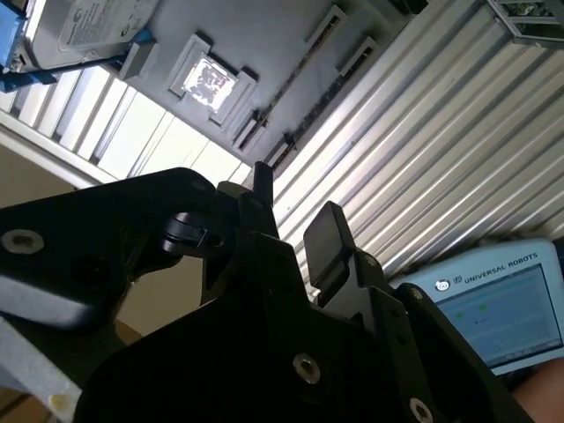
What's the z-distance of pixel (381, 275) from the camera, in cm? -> 11.5 centimeters
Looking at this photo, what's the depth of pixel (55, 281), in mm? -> 61 millimeters
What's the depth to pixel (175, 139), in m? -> 0.345 meters
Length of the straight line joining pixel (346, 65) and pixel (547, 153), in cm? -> 23.9 centimeters
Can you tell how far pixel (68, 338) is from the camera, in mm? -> 62 millimeters
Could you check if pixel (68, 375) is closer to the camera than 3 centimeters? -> No
